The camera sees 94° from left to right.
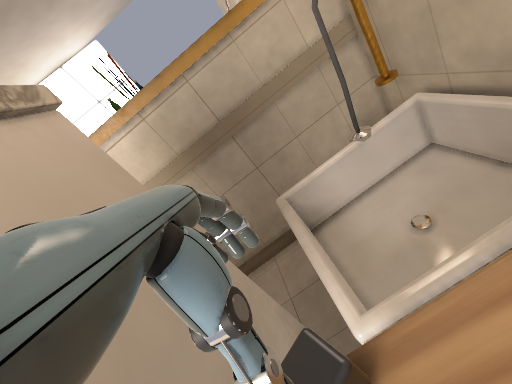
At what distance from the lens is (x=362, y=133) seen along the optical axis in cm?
110.6

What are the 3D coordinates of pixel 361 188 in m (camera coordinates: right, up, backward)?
(0.537, 0.018, -1.217)

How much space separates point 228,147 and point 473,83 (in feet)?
3.585

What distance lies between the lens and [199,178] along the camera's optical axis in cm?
141.9

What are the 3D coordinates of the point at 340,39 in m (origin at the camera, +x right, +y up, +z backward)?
(0.438, 0.791, -1.240)

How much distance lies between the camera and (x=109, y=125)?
1.193 m

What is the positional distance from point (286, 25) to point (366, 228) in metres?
1.052

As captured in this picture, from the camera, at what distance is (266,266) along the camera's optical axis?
1.693 m

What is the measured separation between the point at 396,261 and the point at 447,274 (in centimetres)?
38.3

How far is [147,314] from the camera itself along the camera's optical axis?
383 millimetres

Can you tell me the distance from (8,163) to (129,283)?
1.425 feet

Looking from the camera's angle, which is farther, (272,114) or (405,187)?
(272,114)

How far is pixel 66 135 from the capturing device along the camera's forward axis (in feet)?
1.652

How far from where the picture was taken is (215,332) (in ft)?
0.346

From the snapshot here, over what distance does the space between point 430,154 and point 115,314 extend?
1413 mm

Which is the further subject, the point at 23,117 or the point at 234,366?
the point at 23,117

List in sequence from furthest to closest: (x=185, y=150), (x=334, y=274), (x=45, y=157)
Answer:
(x=185, y=150)
(x=334, y=274)
(x=45, y=157)

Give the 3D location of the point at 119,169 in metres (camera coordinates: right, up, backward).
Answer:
(-0.338, 0.056, -0.592)

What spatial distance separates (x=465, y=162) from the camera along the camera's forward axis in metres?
1.006

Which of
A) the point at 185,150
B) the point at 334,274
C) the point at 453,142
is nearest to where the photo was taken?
the point at 334,274

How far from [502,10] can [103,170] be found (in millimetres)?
1142

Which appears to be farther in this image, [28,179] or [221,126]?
[221,126]

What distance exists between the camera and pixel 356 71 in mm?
1337
